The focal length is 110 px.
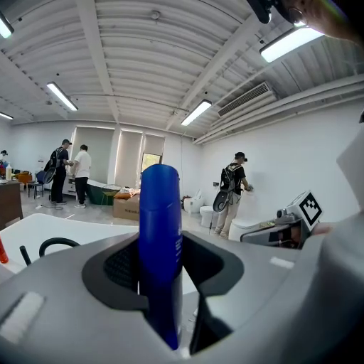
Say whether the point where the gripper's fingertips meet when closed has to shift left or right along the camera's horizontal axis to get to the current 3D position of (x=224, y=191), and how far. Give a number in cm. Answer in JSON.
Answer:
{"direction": "right", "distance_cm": 90.1}

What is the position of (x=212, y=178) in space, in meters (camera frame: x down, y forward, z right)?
(-0.111, 3.786, 1.072)

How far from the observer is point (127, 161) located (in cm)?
351.4

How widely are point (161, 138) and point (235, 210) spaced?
356.2cm

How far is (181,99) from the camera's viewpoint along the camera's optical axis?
222.8 centimetres

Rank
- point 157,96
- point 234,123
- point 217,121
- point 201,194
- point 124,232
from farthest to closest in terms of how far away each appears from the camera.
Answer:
point 201,194, point 217,121, point 234,123, point 157,96, point 124,232

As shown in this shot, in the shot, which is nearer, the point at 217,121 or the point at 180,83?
the point at 180,83

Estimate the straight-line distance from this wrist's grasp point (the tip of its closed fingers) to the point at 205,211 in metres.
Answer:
2.658

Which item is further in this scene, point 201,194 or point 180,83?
point 201,194

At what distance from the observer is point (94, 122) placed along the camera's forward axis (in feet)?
9.083

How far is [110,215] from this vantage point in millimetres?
2127

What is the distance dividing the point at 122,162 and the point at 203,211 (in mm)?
3151

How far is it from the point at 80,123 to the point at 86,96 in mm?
1519

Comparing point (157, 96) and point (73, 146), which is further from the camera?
point (73, 146)

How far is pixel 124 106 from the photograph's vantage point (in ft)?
7.904

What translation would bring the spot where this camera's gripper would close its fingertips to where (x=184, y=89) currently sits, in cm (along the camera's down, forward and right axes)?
(-201.6, 174.6, 13.3)

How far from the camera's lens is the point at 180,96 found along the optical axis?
212.4 centimetres

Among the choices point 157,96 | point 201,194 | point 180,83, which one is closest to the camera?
point 180,83

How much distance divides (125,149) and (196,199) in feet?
10.235

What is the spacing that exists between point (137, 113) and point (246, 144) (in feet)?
11.028

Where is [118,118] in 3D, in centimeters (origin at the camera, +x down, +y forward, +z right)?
(-215.6, 287.6, -207.8)

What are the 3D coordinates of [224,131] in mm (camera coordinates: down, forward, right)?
(-1492, 2969, 1289)

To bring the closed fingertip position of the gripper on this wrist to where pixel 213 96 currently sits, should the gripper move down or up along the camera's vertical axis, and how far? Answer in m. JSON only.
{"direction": "up", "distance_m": 1.948}

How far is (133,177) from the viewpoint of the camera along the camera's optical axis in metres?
3.656

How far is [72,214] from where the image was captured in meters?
1.583

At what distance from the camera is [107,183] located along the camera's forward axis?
317.3cm

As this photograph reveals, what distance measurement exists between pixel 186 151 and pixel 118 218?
11.351ft
